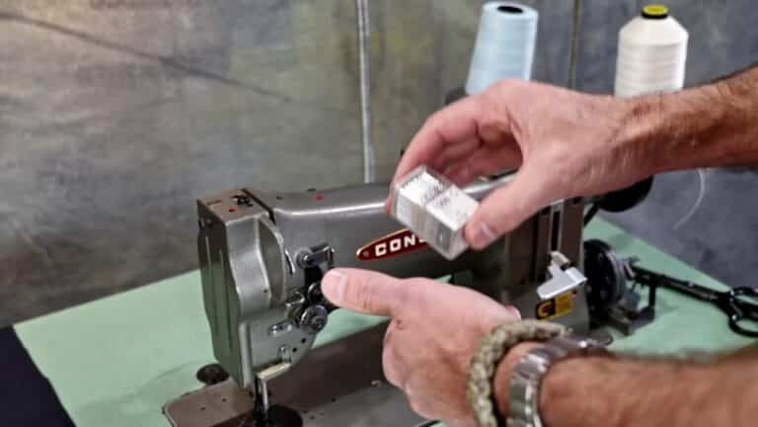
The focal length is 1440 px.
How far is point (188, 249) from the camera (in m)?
2.155
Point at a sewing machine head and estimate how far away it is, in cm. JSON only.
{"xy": [358, 235], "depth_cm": 152.0}
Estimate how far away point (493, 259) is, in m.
1.646
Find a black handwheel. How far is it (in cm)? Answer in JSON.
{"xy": [603, 276], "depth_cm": 178.6}
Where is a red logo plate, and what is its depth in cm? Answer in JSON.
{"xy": [391, 246], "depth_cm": 154.9}
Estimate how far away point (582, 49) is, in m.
2.204
